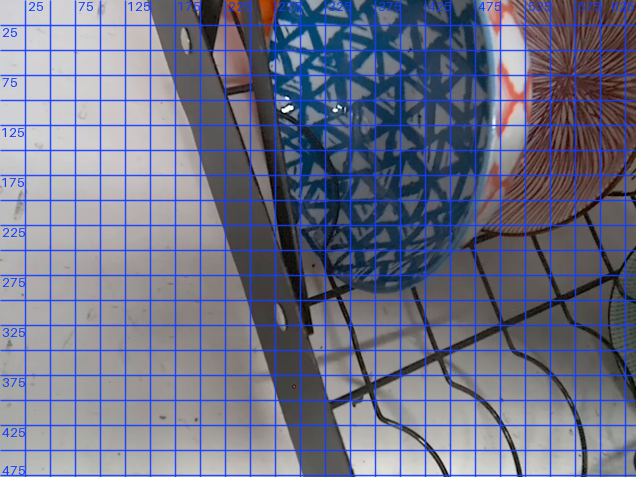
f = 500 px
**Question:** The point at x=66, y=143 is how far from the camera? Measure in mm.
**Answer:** 211

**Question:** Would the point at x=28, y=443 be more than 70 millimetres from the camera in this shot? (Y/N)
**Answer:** Y.

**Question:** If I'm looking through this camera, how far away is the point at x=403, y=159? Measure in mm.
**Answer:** 218

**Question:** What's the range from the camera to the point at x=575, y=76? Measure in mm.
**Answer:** 217

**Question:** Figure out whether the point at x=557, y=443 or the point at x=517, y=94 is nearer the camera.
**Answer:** point at x=517, y=94

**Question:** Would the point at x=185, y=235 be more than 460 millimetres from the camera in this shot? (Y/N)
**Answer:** N.

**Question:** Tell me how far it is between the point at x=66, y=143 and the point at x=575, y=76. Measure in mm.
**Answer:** 214

